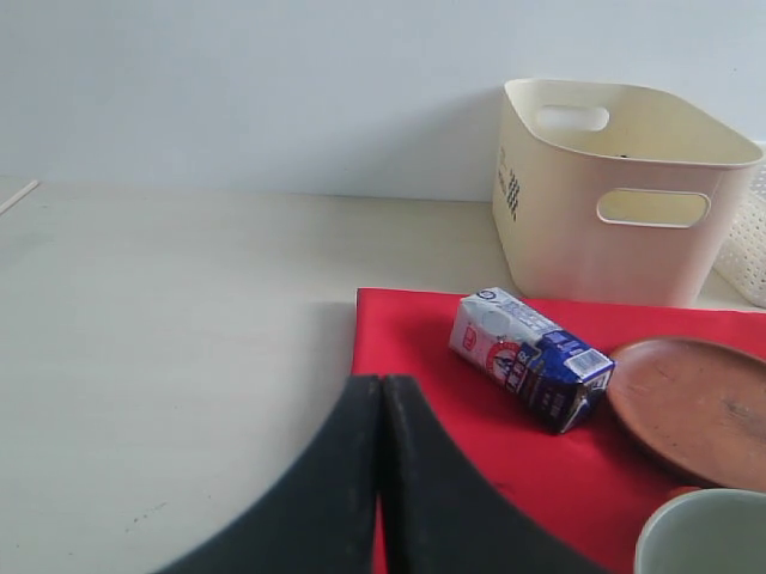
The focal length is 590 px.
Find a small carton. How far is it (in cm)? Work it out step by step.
Position in the image: (529, 360)
Endpoints: (458, 308), (593, 403)
Apparent size = sqrt((593 - 458)**2 + (403 - 308)**2) = 165 px
Real size ~ 10.6 cm
Depth = focal length * real size / apparent size = 590 * 10.6 / 165 = 37.9 cm
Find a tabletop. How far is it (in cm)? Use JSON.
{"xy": [157, 360], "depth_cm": 43.6}
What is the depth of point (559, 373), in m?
0.355
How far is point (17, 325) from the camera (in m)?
0.463
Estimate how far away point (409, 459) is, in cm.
8.3
